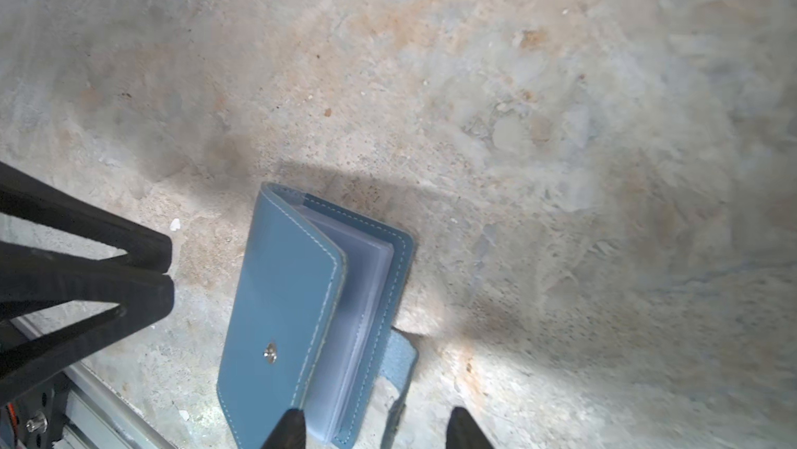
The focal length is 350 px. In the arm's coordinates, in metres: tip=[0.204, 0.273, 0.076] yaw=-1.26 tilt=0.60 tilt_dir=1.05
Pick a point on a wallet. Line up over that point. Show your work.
Wallet: pixel (312, 342)
Going straight down, the gripper lands at: (429, 347)
Gap right in the image ≈ -0.028 m
Gap up in the image ≈ 0.013 m
Image right, in the arm's axes = (cos(yaw), sin(yaw)) = (cos(-1.26), sin(-1.26)) = (0.306, -0.952)
Image up, in the arm's axes = (-sin(yaw), cos(yaw)) = (0.952, 0.306)
Move = gap right × image right + gap up × image up = -0.028 × (0.306, -0.952) + 0.013 × (0.952, 0.306) = (0.004, 0.031) m
New position = tip + move = (0.204, 0.273) + (0.004, 0.031) = (0.208, 0.304) m
Length of the move = √(0.004² + 0.031²) = 0.031 m
Lined up to begin with (within 0.02 m)? 0.031 ≥ 0.02, so no
